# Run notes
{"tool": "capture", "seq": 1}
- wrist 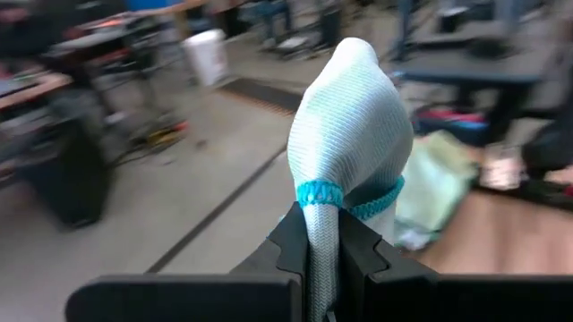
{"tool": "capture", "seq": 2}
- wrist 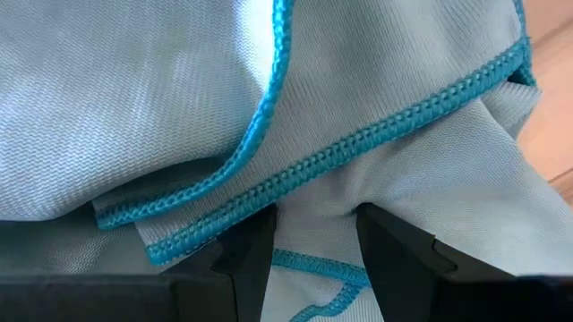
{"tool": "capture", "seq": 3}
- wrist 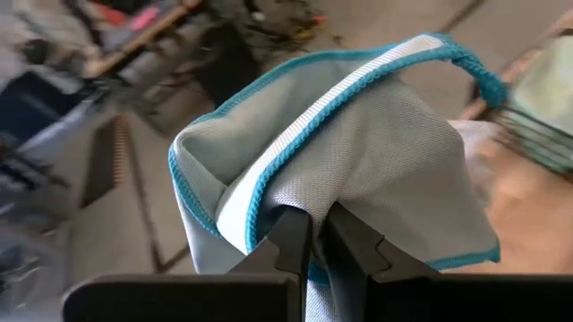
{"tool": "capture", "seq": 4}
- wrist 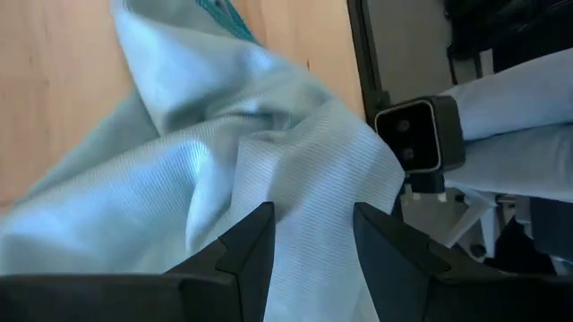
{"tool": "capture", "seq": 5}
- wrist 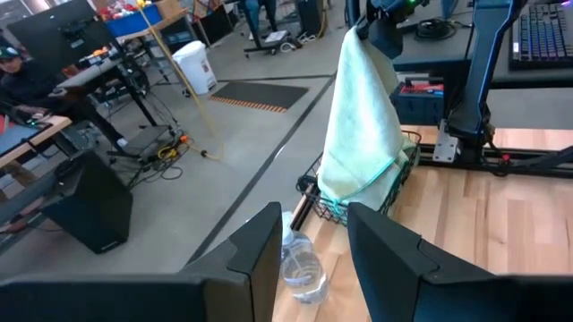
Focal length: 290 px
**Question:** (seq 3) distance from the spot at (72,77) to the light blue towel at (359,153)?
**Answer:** About 5.03 m apart.

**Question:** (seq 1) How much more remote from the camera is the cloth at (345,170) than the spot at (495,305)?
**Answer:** It's 0.06 m deeper.

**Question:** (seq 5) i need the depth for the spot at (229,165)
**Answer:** It's about 2.61 m away.

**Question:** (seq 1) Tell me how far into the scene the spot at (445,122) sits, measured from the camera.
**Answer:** 1.68 m, roughly.

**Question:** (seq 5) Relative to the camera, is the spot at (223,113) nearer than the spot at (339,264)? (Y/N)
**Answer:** N

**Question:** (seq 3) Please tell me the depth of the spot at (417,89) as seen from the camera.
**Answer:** Its depth is about 1.86 m.

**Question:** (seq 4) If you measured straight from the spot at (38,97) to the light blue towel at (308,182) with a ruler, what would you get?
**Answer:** It comes to 0.12 m.

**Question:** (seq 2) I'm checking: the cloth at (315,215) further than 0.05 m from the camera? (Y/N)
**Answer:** Y

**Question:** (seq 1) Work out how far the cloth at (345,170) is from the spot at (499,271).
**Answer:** Somewhere around 0.60 m.

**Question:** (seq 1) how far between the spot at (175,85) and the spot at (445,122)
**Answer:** About 3.58 m.

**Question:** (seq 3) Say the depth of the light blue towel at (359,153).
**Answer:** Around 0.10 m.

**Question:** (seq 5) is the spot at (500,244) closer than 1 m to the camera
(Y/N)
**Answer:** Y

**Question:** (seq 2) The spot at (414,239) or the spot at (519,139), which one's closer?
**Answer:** It's the spot at (414,239).

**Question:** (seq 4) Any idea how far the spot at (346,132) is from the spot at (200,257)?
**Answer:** I get 0.08 m.

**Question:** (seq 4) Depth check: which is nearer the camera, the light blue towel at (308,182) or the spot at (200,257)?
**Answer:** Closer: the spot at (200,257)

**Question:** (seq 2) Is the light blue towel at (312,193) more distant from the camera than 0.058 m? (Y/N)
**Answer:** Y

